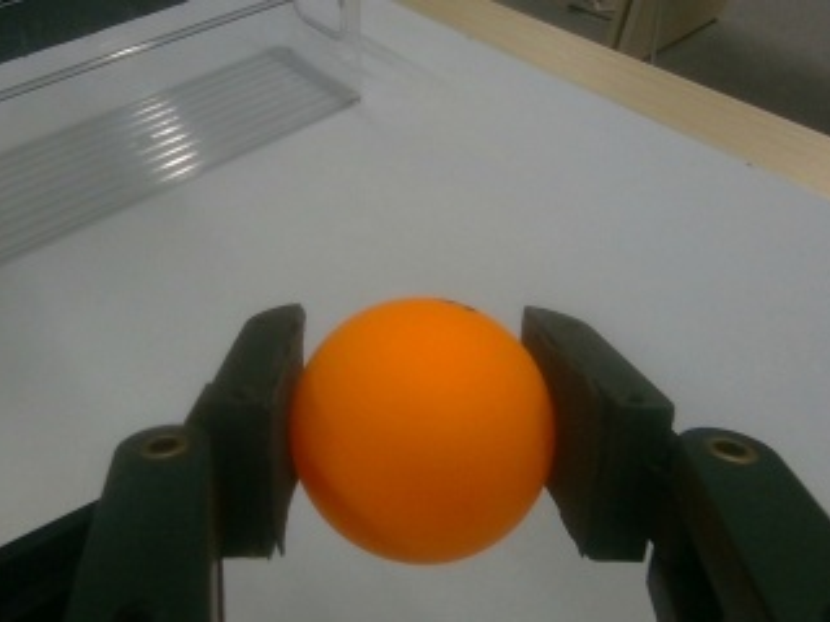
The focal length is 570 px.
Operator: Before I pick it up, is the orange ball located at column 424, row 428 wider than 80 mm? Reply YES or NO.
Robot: NO
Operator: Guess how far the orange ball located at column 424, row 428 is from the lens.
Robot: The orange ball located at column 424, row 428 sits about 2.7 in away.
